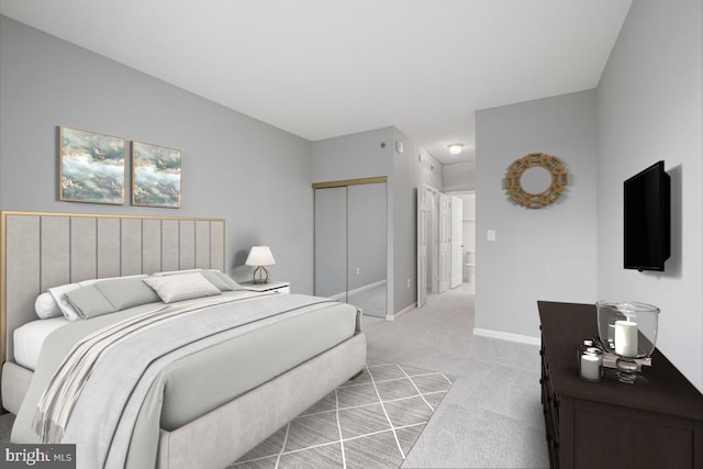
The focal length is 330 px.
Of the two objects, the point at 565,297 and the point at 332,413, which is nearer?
the point at 332,413

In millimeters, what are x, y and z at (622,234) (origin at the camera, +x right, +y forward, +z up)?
(1955, 2365, 0)

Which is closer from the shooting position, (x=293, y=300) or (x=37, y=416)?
(x=37, y=416)

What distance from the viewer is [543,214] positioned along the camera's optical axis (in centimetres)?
352

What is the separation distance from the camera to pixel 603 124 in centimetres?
299

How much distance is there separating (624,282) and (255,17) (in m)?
3.20

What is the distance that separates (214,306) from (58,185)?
1.59 meters

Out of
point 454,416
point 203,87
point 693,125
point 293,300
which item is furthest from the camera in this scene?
point 203,87

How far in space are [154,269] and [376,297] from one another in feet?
9.22

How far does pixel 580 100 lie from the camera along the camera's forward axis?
3.35 metres

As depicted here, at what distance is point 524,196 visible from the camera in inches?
140

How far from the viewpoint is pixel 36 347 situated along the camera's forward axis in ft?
6.64

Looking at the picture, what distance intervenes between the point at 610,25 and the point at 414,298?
13.0 feet

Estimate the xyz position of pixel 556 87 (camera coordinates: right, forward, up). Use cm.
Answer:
(206, 329, 148)

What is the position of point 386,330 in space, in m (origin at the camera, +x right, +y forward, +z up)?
(0.43, 4.09, -1.19)

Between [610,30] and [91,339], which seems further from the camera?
[610,30]

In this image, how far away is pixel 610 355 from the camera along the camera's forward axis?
3.99 feet

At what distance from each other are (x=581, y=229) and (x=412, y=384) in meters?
2.37

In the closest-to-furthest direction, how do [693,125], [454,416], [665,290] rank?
1. [693,125]
2. [665,290]
3. [454,416]

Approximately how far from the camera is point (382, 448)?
1.81 metres

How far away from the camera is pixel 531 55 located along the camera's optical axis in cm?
275

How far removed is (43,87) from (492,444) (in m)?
3.90

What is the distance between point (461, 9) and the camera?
2.19 m
